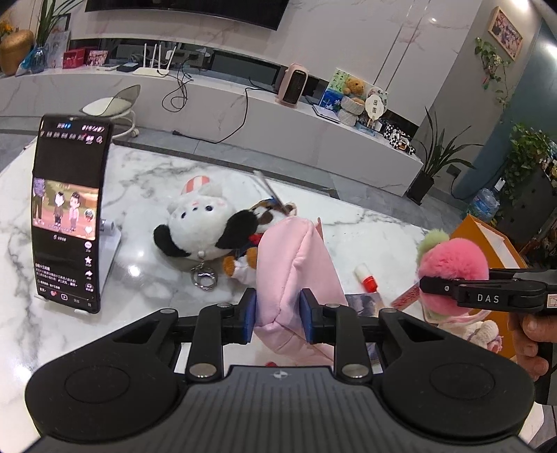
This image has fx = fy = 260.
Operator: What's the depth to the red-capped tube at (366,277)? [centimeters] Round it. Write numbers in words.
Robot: thirty-five centimetres
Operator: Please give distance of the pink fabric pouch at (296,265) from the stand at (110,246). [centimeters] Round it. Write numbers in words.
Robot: twenty-three centimetres
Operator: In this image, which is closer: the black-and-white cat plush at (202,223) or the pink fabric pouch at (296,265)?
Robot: the pink fabric pouch
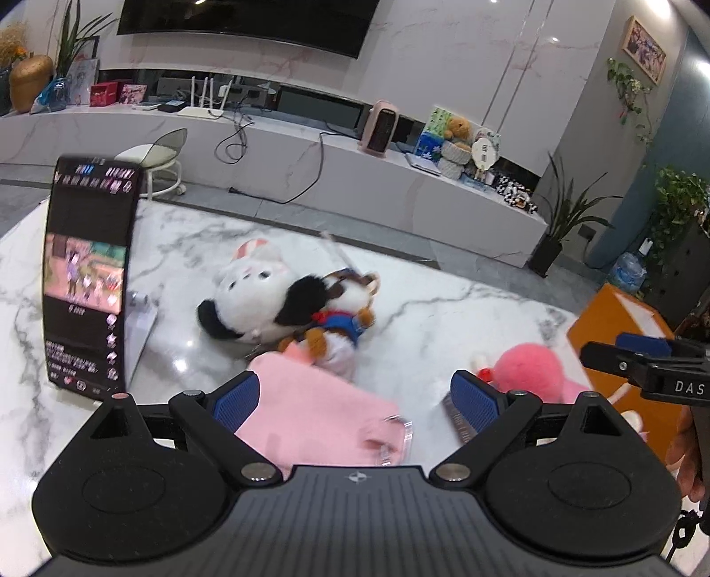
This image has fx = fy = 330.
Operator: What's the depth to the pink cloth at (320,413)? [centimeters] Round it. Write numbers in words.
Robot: twenty-one centimetres
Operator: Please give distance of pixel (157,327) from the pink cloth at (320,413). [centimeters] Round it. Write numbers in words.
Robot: eighteen centimetres
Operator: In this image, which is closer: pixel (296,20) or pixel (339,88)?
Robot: pixel (296,20)
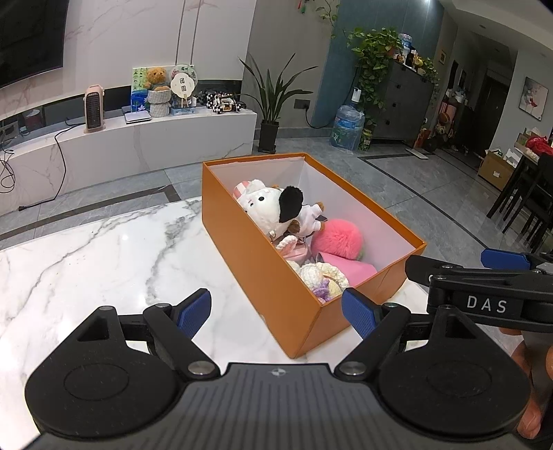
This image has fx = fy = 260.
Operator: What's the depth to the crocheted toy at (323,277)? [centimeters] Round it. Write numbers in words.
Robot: twenty-eight centimetres
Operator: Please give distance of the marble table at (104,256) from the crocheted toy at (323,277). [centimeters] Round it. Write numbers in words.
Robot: thirty-four centimetres
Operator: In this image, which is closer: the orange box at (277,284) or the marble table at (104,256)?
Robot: the orange box
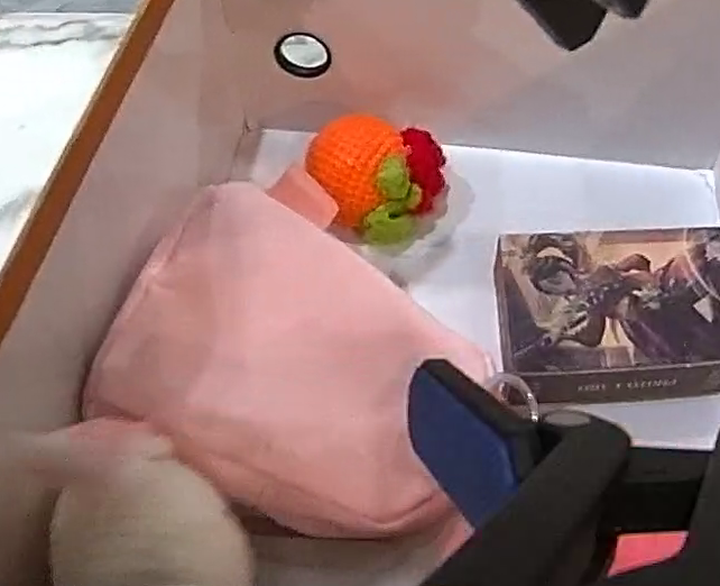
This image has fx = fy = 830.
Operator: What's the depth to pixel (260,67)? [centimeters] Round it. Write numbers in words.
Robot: thirty-three centimetres
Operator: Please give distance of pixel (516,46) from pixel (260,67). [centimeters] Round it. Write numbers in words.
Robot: ten centimetres
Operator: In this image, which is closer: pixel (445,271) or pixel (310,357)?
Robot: pixel (310,357)
